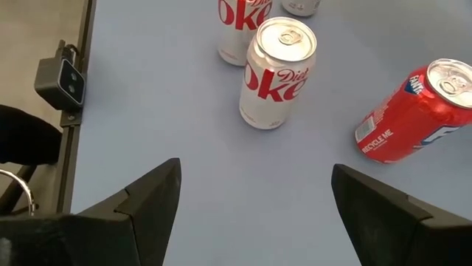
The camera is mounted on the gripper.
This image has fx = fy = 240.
Rotate the picture 90 degrees clockwise. Does the red Fanta can at 425,111 end up above or below the Diet Coke can at 282,47?
(A) below (B) above
Answer: A
Suppose wrapping paper unrolled sideways across the frame reached the red Fanta can at 425,111 first and the Diet Coke can at 282,47 second. Which edge, right or left, did it start at?
(A) left (B) right
Answer: B
